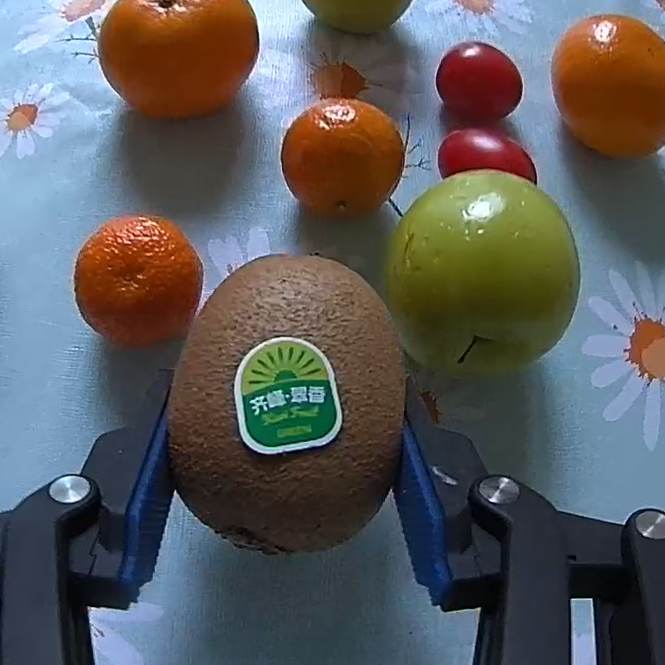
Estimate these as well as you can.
### Width of the brown kiwi at [289, 502] please.
Approximately 4cm.

### I want to know how far the green apple at [480, 259] is from the camera.
Roughly 12cm.

### Could you work out the distance between the green apple at [480, 259] and the brown kiwi at [289, 502]?
~7cm

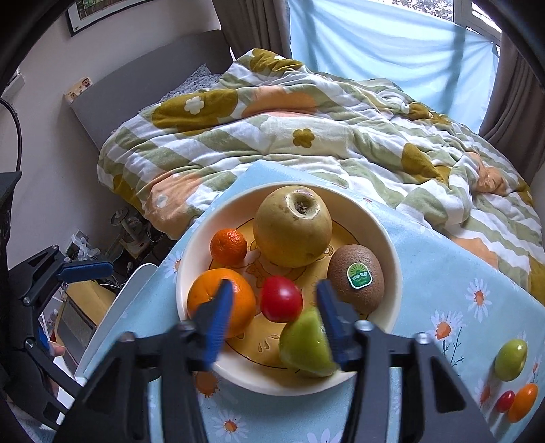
### I want to know how far the mandarin at [205, 286] is from the camera.
Roughly 15cm.

### Could you work out the distance between the green apple at [303, 346] and the mandarin at [205, 286]?
~8cm

